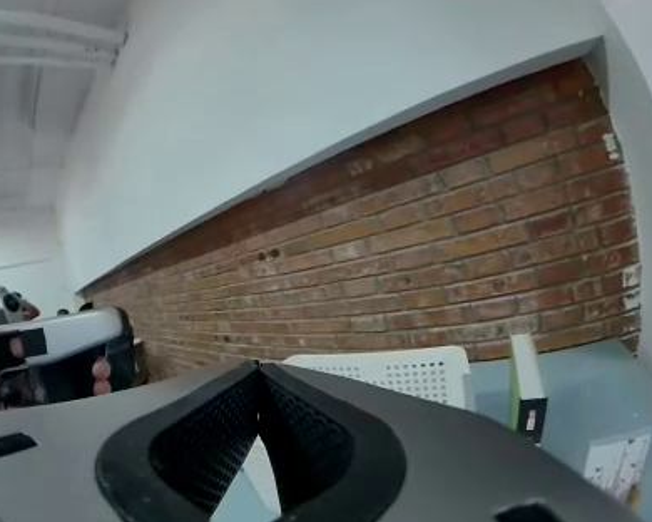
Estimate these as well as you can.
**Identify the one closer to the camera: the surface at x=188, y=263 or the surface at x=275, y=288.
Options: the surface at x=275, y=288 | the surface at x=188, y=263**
the surface at x=275, y=288

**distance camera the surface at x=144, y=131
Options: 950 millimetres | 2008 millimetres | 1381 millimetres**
950 millimetres

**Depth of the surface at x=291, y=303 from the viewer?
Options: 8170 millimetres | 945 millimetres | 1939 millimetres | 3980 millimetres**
945 millimetres

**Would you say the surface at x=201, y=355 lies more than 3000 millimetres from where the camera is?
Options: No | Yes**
No

